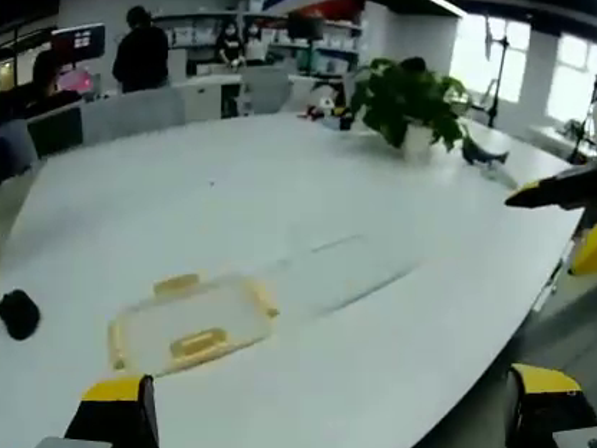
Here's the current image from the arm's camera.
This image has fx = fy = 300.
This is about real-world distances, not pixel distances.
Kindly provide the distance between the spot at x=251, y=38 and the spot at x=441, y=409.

196.4 in.

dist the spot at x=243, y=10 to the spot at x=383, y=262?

203.1 in.

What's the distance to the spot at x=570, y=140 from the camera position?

108.0 in.

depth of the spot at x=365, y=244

18.7 in.

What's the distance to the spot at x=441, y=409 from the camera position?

9.3 in.

